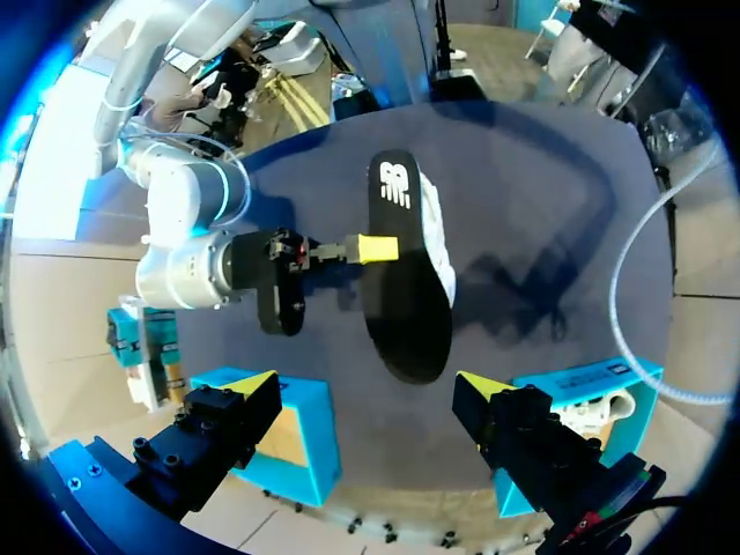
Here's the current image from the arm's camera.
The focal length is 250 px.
Operator: Range to the insole at <399, 279>? Roughly is fine. Answer in a sentence.
Robot: From where the picture was taken, the insole at <399, 279> is about 242 mm away.
Operator: Check if the surface at <246, 226> is closer to camera than the shoe at <436, 231>.
Robot: No.
Operator: Estimate the camera's range to the surface at <361, 108>. Roughly is fine. Answer in a sentence.
Robot: Measured from the camera, the surface at <361, 108> is 1008 mm away.
Operator: Roughly how far is the insole at <399, 279> from the surface at <362, 346> in the actual scene? Roughly is fine. Answer in a sentence.
Robot: As the crow flies, the insole at <399, 279> to the surface at <362, 346> is 302 mm.
